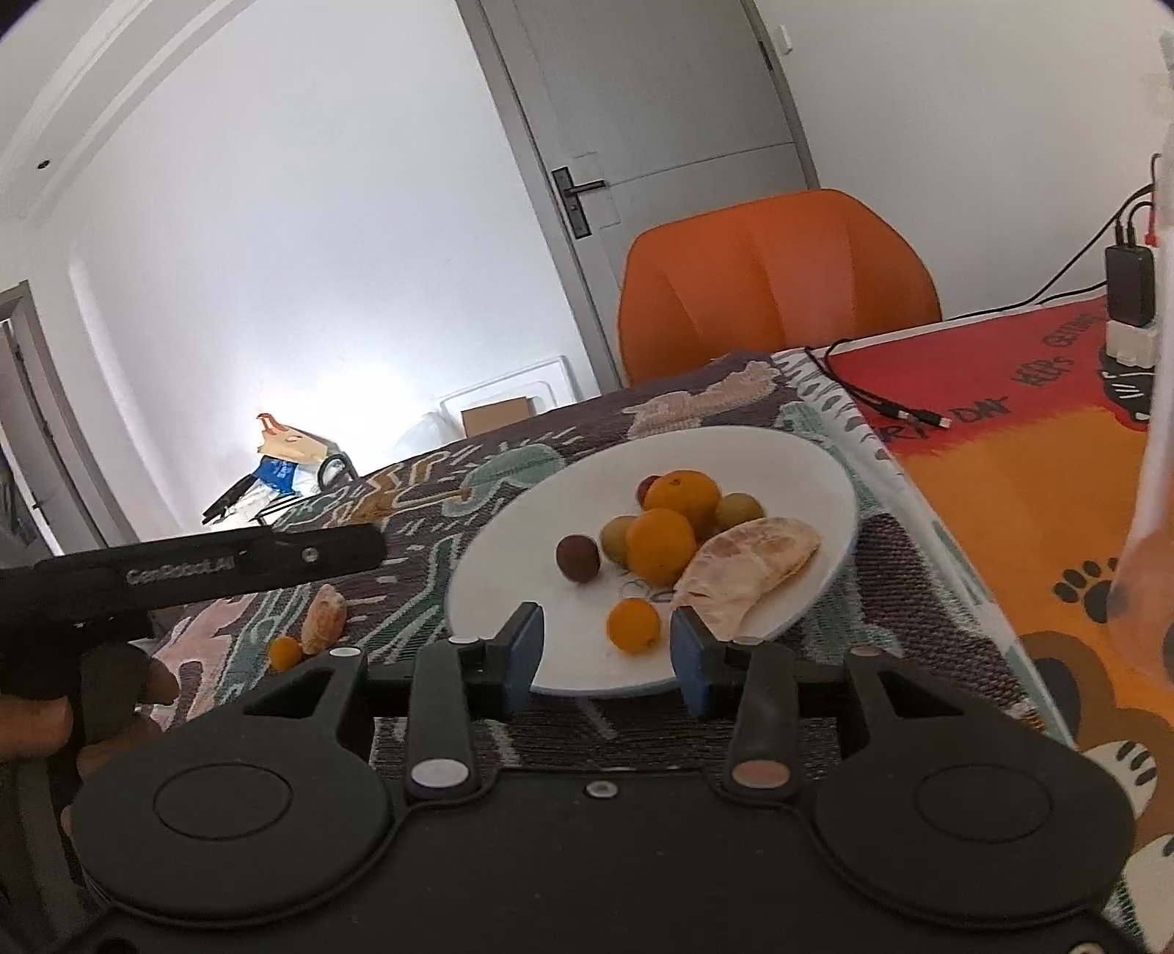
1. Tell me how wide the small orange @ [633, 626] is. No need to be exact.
1in
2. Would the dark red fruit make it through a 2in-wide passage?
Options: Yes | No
Yes
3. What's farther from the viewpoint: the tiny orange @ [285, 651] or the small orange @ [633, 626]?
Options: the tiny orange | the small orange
the tiny orange
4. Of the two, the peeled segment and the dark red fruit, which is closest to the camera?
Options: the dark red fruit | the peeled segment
the peeled segment
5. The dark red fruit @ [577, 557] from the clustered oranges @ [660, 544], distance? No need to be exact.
2in
